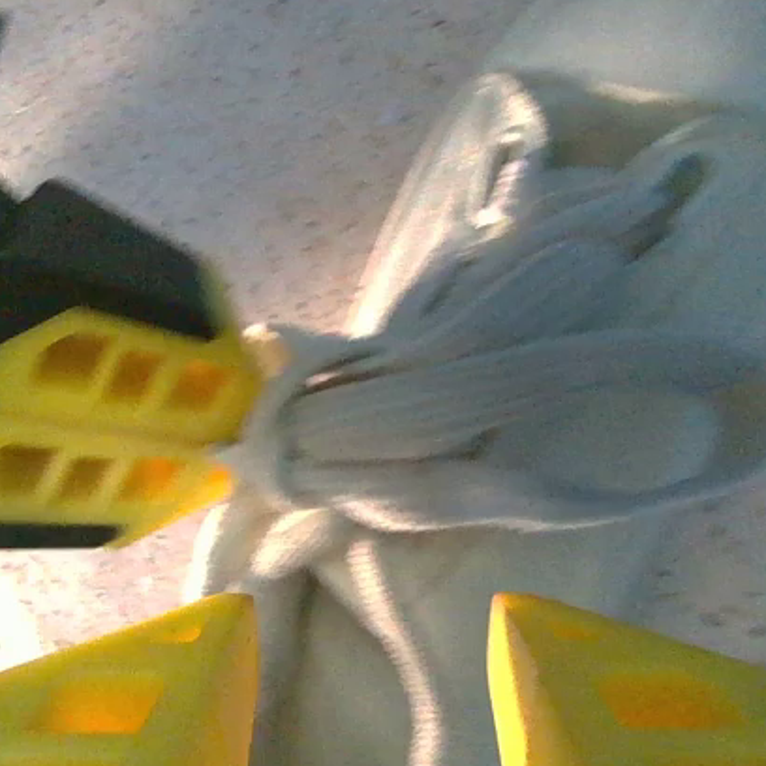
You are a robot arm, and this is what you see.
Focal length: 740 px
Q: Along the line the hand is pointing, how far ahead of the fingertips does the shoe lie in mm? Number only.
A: 65
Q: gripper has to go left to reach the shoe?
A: No.
